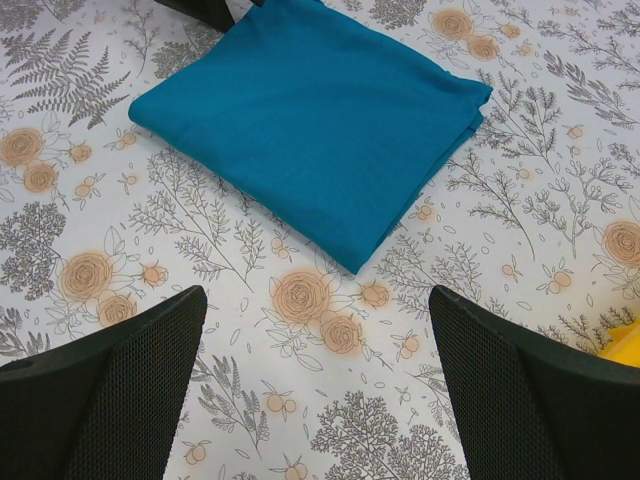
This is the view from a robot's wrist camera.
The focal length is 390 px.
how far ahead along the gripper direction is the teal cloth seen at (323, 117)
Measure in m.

The fingertips would draw level with the teal cloth seen at (323, 117) after a forward move of 0.201 m.

